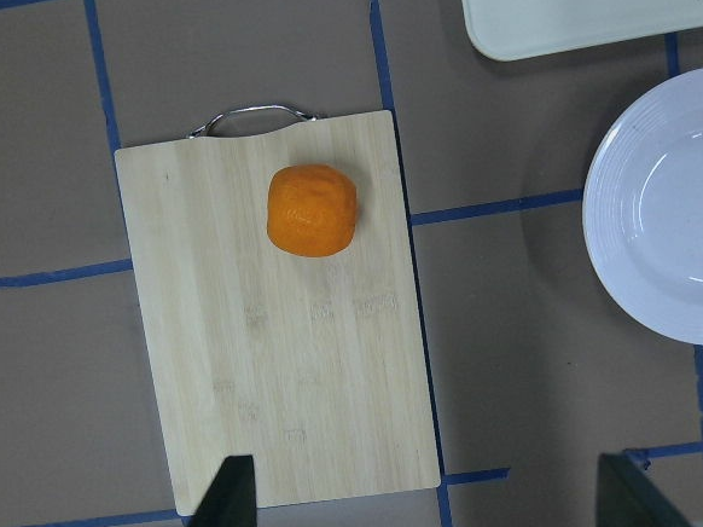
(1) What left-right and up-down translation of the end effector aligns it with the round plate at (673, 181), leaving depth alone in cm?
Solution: right: 23.5 centimetres and up: 9.4 centimetres
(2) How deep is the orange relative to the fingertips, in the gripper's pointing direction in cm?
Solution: 25.7 centimetres
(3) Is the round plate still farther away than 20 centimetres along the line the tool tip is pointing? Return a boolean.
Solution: true
